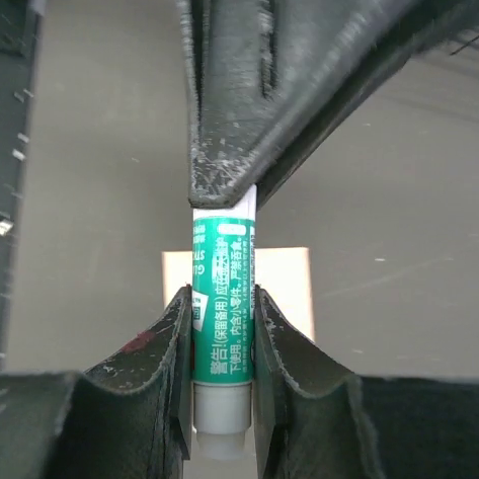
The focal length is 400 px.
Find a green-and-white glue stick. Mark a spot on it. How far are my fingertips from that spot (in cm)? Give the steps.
Where the fingertips would meet: at (226, 297), depth ≈ 14.9 cm
Green-and-white glue stick: at (224, 232), depth ≈ 11.7 cm
Forward = object depth - fingertip depth = 11.7 - 14.9 = -3.2 cm
Right of the fingertips ≈ 0.0 cm
Down from the fingertips ≈ -2.3 cm
Straight-line distance = sqrt(forward^2 + right^2 + down^2) = sqrt((-3.2)^2 + 0.0^2 + (-2.3)^2) = 3.9 cm
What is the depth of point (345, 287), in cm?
46.9
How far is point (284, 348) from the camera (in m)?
0.10
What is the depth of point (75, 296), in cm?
38.1
